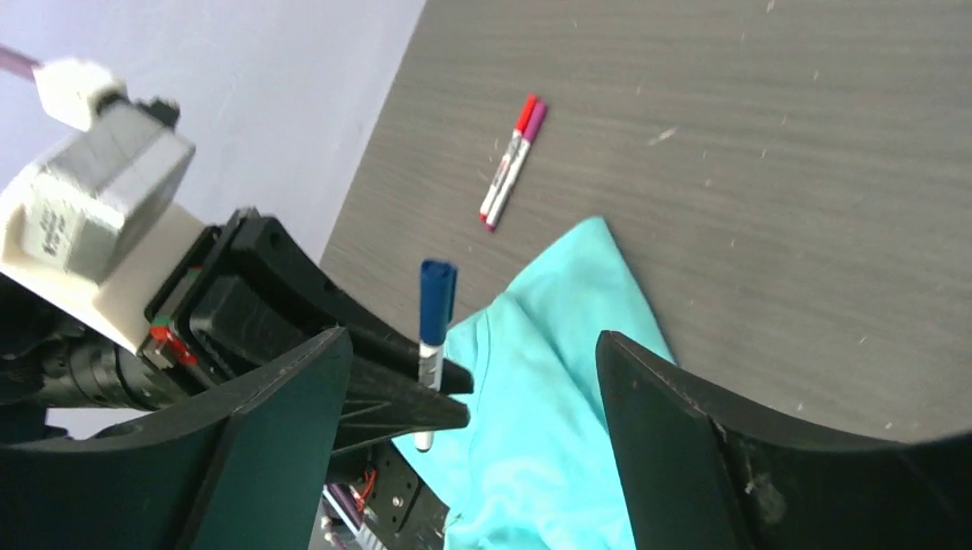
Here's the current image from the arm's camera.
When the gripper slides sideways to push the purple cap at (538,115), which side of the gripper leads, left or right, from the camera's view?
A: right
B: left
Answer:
A
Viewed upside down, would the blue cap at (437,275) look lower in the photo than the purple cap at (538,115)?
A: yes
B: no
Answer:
B
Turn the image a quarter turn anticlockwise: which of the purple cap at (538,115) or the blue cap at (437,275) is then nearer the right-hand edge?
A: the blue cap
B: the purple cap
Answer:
A
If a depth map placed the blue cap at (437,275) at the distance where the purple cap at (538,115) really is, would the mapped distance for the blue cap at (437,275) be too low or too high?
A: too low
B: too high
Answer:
B
